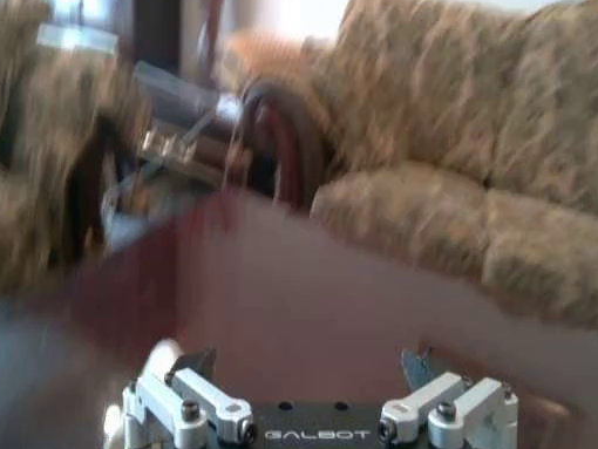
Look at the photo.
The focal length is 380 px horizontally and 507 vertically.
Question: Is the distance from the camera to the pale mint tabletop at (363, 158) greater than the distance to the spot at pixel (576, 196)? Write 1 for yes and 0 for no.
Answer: not found

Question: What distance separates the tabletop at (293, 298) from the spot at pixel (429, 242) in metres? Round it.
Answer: 0.7 metres

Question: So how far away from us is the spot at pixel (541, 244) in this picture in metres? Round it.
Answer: 1.1 metres

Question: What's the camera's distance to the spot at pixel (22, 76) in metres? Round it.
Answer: 1.0 metres

